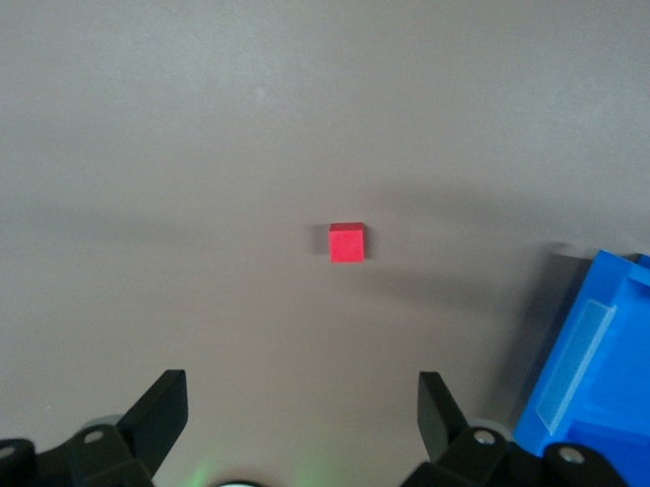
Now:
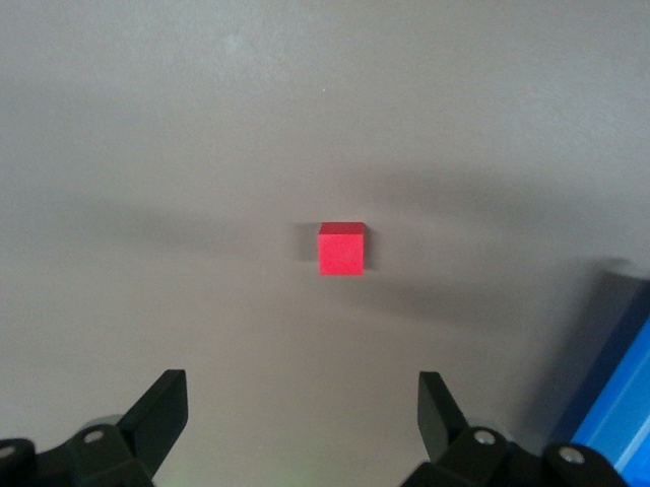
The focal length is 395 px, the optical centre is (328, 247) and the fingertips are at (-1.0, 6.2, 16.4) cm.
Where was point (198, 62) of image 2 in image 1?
[235, 107]
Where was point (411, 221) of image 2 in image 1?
[400, 220]
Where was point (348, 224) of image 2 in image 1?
[351, 224]
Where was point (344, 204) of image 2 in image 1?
[348, 208]
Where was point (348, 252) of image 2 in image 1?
[352, 246]
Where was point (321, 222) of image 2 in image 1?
[329, 223]
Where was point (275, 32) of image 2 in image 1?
[292, 84]
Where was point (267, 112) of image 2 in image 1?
[287, 141]
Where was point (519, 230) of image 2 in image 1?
[485, 224]
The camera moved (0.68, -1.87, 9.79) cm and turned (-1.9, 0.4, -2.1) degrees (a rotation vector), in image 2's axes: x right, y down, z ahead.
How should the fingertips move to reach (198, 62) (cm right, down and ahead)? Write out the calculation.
In image 1: (235, 107)
Lens distortion: small
Corrected for the turn = (235, 107) rotated by (1.9, -0.4, 2.1) degrees = (236, 88)
Disparity in x = 236 - 198 = 38 px
Pixels from centre = 236 - 328 = -92 px
Depth = (focal length * move right - pixels from centre * move ahead) / disparity = (395 * 0.68 - (-92) * 9.79) / 38 = (268.6 - (-900.68)) / 38 = 1169.28 / 38 = 30.8 cm
Right of the camera: about -10.2 cm
Down from the camera: about -14.6 cm
From the fingertips = (right, down, depth) - fingertips = (-10.2, -14.6, 30.8) - (-1.0, 6.2, 16.4) = (-9.2, -20.8, 14.4) cm
Is that point where the fingertips would close? no
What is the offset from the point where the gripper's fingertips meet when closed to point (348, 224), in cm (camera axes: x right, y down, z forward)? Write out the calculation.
In image 1: (351, 224)
Lens distortion: small
Corrected for the turn = (351, 224) rotated by (1.9, -0.4, 2.1) degrees = (349, 212)
Disparity in y = 212 - 224 = -12 px
Pixels from centre = 212 - 247 = -35 px
Depth = (focal length * move down - pixels from centre * move ahead) / disparity = (395 * (-1.87) - (-35) * 9.79) / (-12) = (-738.65 - (-342.65)) / (-12) = -396 / (-12) = 33.0 cm
Right of the camera = (x - centre x) * depth / focal length = (348 - 328) * 33.0 / 395 = 1.7 cm
Down from the camera = (y - centre y) * depth / focal length = (224 - 247) * 33.0 / 395 = -1.9 cm
From the fingertips = (right, down, depth) - fingertips = (1.7, -1.9, 33.0) - (-1.0, 6.2, 16.4) = (2.7, -8.1, 16.6) cm
Is that point where the fingertips would close? no
